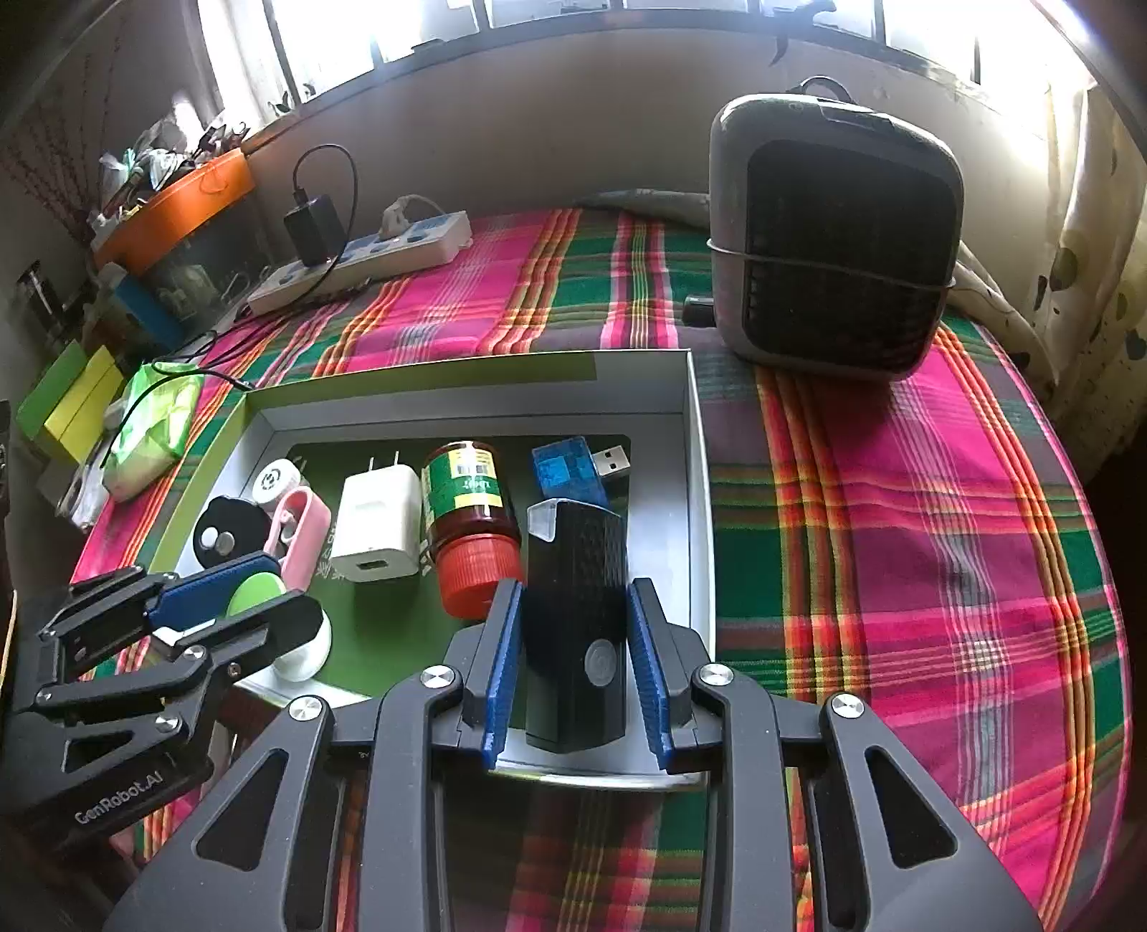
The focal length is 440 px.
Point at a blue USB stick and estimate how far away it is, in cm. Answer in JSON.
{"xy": [569, 472], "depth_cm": 15.6}
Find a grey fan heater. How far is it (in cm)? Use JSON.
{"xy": [835, 243], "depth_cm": 13.3}
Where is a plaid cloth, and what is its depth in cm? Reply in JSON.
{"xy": [896, 515], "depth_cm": 14.2}
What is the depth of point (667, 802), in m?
0.101
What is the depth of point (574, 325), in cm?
24.1
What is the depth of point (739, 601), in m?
0.136
